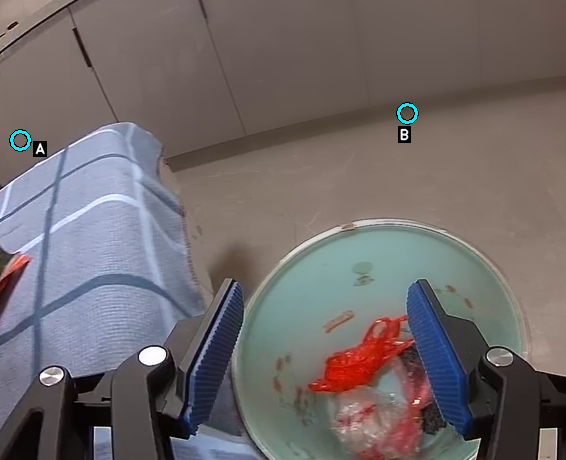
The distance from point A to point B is 1528 mm.
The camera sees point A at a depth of 1178 mm.
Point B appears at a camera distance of 1149 mm.
